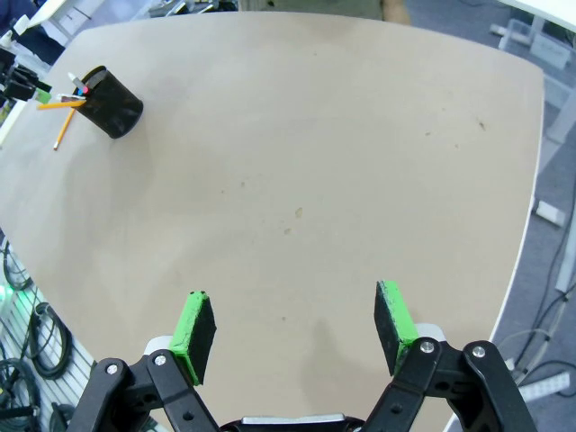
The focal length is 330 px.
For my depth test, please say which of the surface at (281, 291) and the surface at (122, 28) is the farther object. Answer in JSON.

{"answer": "surface at (122, 28)"}

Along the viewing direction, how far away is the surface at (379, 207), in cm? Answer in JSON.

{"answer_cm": 31.4}

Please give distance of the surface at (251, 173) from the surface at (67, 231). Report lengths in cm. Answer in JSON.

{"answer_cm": 33.2}

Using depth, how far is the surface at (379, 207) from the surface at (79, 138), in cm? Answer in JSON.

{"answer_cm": 55.1}

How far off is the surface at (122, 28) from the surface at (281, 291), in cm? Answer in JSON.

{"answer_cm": 76.3}

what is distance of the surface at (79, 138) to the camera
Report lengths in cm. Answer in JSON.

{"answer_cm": 52.1}

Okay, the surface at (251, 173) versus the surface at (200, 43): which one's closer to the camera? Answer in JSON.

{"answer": "surface at (251, 173)"}

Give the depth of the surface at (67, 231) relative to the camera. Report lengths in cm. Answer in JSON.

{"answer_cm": 44.5}

